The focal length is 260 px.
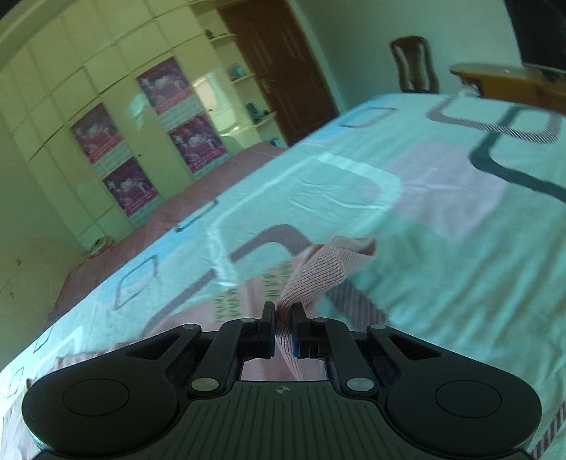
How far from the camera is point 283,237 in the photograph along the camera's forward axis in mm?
324

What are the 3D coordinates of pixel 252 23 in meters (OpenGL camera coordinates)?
(-0.341, 2.461, -2.148)

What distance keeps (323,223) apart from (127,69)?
7.996 feet

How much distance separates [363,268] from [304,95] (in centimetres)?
309.5

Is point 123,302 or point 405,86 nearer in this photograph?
point 123,302

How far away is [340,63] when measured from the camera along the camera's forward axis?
2.42 meters

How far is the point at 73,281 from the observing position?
4.950 ft

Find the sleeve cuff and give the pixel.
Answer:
[318, 272]

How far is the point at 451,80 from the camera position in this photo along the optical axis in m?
1.39

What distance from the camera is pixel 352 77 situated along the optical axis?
7.946ft

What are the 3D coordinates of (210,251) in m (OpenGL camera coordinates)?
(-0.109, -0.010, -0.384)

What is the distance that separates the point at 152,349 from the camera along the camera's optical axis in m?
0.07

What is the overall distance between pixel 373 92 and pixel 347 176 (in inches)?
101.33

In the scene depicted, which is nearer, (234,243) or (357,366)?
(357,366)

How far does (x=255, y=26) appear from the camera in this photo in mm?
2178

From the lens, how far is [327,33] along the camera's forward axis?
7.236 feet

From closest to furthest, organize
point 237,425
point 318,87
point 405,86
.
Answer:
1. point 237,425
2. point 405,86
3. point 318,87

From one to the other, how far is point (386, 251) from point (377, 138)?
272 millimetres
